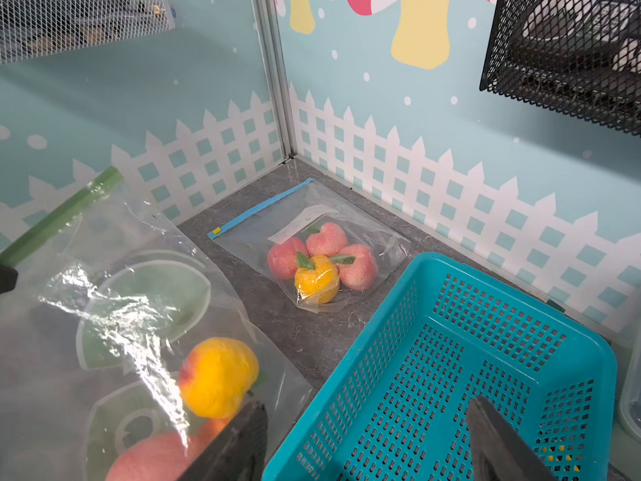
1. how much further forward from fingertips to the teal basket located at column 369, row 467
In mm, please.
155
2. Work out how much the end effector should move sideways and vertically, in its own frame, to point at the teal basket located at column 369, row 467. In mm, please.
4 right, 288 down
